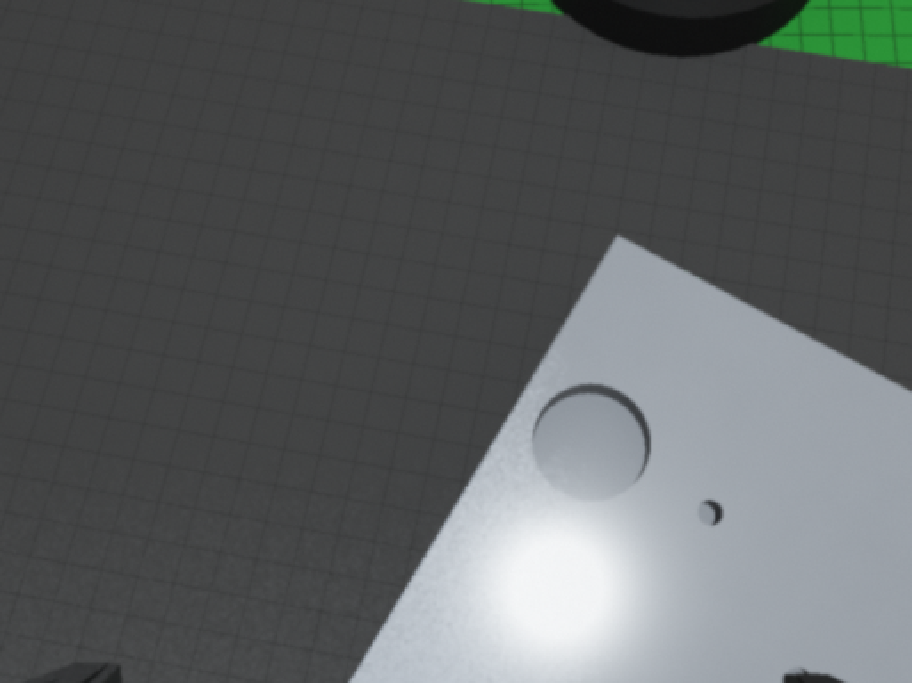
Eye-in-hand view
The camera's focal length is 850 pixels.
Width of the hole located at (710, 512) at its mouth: 0.2 inches
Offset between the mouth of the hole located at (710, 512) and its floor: 0.3 inches
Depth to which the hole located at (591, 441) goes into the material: 0.4 inches
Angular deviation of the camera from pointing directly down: 17°
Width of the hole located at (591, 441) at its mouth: 1.0 inches
